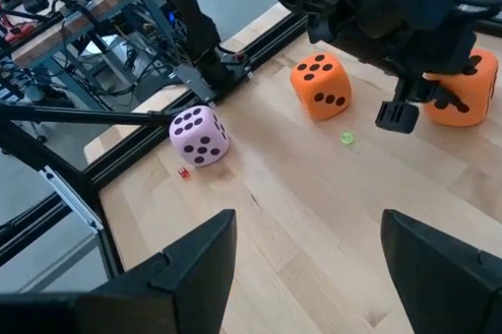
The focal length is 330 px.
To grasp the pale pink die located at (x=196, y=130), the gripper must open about 3.4 inches.
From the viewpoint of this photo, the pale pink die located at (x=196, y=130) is 21.7 inches away.
